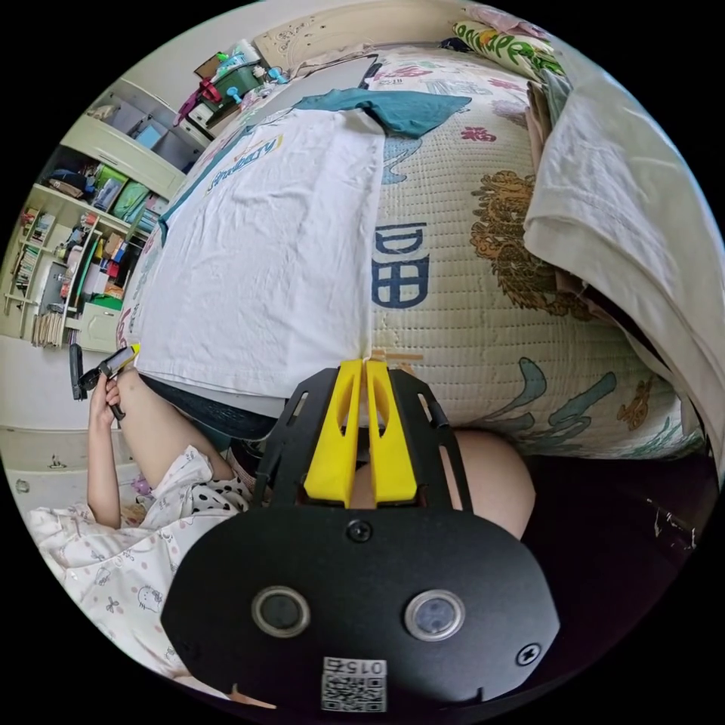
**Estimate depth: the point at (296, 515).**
0.047 meters

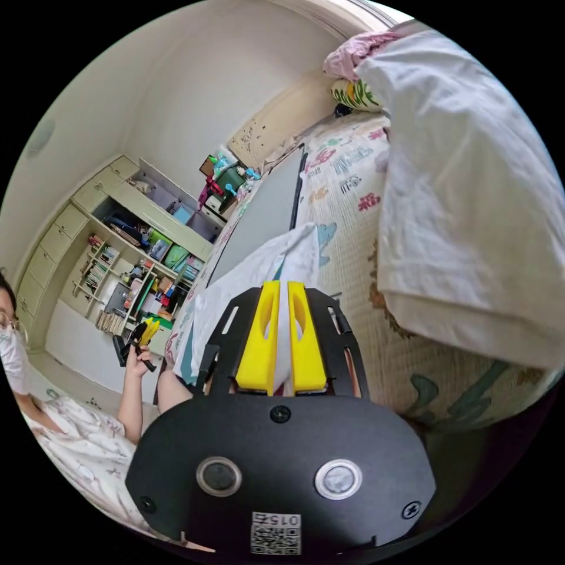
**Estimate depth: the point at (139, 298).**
2.159 meters

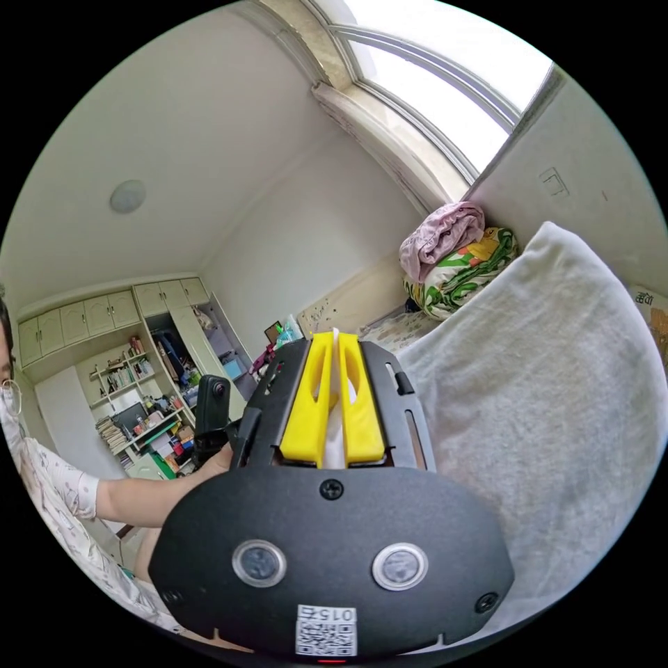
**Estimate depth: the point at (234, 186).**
2.045 meters

